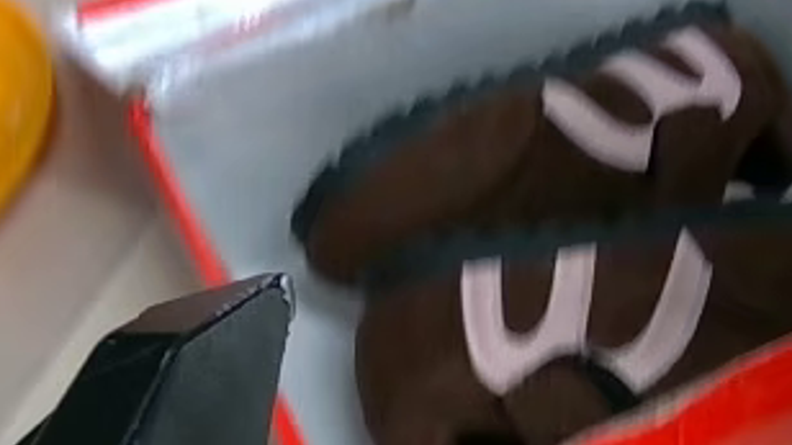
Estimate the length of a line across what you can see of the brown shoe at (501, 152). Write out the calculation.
Actual span ≈ 15.4 cm
Edges: (305, 198), (786, 87)
Apparent span = sqrt((786 - 305)^2 + (198 - 87)^2) = 494 px
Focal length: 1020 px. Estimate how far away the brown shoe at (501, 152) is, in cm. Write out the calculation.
Distance = focal length * actual span / apparent span = 1020 * 15.4 / 494 = 31.8 cm
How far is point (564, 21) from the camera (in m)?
0.330
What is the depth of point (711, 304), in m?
0.273
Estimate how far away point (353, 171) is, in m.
0.303
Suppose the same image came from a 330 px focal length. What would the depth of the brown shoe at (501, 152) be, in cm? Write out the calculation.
Distance = focal length * actual span / apparent span = 330 * 15.4 / 494 = 10.3 cm
